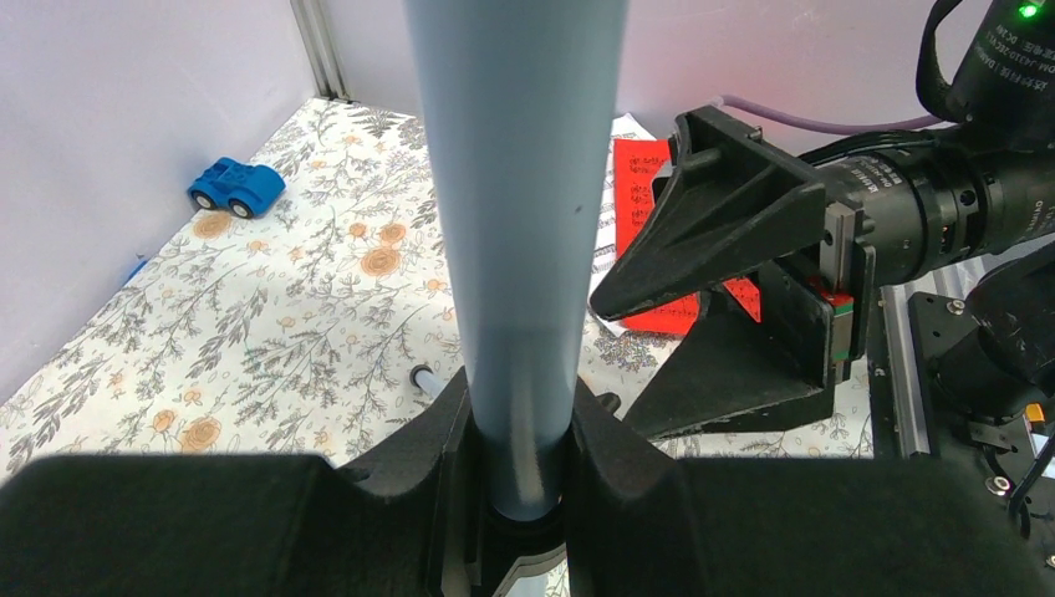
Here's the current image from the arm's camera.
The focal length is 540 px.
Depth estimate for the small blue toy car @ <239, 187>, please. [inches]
22.5 in
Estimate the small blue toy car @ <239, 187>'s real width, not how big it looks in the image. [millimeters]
52 mm
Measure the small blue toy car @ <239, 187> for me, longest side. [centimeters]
9.3 cm
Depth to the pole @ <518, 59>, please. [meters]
0.048 m
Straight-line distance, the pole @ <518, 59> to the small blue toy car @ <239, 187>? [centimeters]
61.9 cm
